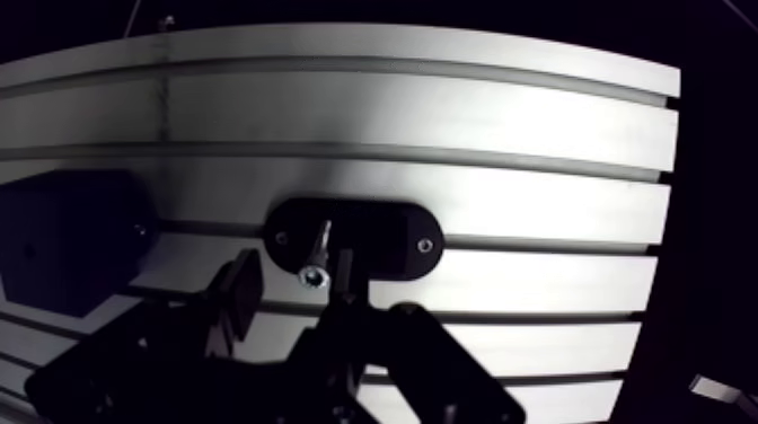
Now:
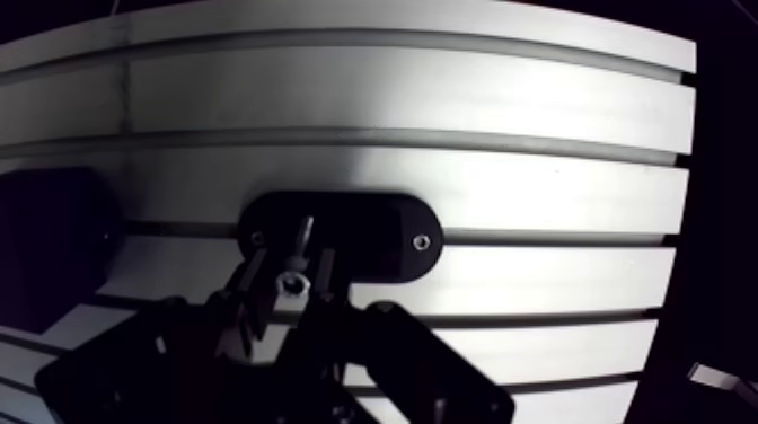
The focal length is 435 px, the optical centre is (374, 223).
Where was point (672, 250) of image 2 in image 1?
[654, 259]
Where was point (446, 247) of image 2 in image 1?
[446, 250]
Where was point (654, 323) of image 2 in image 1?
[638, 325]
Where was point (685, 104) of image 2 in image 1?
[668, 126]
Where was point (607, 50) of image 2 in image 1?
[596, 77]
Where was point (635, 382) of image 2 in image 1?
[620, 381]
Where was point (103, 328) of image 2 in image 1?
hidden
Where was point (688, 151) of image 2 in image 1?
[670, 169]
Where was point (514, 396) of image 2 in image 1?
[509, 389]
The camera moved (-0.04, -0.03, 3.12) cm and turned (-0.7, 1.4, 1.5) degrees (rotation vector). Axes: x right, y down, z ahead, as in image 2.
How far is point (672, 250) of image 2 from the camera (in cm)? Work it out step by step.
Match in image 1: (654, 259)
Lens distortion: too large to triangulate
Depth ≈ 22.3 cm
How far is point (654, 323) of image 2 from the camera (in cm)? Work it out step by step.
Match in image 1: (638, 325)
Lens distortion: too large to triangulate
Depth ≈ 23.7 cm
